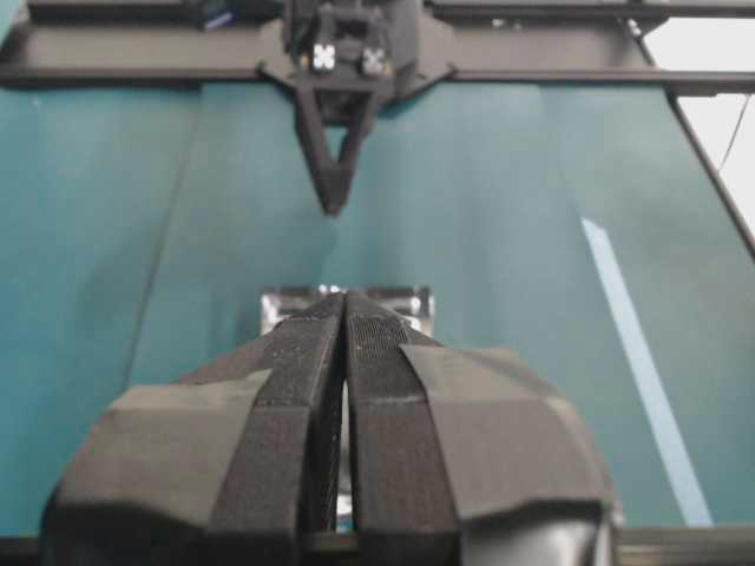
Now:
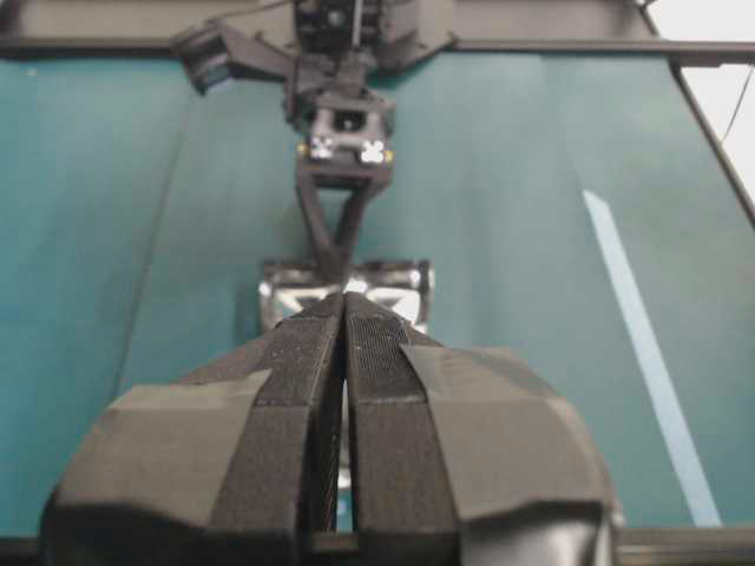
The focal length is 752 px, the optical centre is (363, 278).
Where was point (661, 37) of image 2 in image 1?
[657, 67]
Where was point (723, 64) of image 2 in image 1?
[720, 93]
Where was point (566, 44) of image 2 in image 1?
[564, 74]
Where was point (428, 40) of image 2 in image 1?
[428, 70]
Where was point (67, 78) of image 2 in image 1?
[73, 108]
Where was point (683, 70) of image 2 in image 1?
[680, 99]
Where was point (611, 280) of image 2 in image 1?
[610, 307]
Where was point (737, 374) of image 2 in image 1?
[737, 401]
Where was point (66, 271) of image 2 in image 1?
[69, 299]
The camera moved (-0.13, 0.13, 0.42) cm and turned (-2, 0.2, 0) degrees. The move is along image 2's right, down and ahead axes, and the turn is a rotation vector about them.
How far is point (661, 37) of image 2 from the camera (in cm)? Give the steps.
In image 1: (657, 67)
Lens distortion: small
Corrected for the turn = (657, 67) rotated by (2, -0.2, 0) degrees = (657, 39)
Shift in x = 657 - 661 = -4 px, too small to triangulate
Estimated depth ≈ 78.7 cm
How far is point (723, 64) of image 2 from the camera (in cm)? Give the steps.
In image 1: (720, 93)
Lens distortion: small
Corrected for the turn = (720, 93) rotated by (2, -0.2, 0) degrees = (720, 65)
Shift in x = 720 - 723 = -3 px, too small to triangulate
Estimated depth ≈ 76.9 cm
